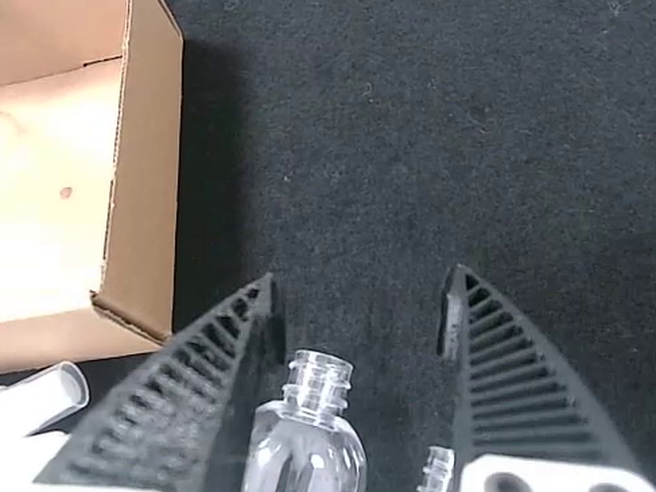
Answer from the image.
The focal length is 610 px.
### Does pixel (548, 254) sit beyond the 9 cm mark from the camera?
yep

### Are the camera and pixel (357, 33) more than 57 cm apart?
nope

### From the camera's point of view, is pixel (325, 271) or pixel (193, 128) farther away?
When pixel (193, 128) and pixel (325, 271) are compared by camera distance, the farther is pixel (193, 128).

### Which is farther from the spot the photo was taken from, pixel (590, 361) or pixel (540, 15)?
Of pixel (590, 361) and pixel (540, 15), the more distant from the viewpoint is pixel (540, 15).

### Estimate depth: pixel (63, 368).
By my estimate, pixel (63, 368) is 23.5 cm from the camera.

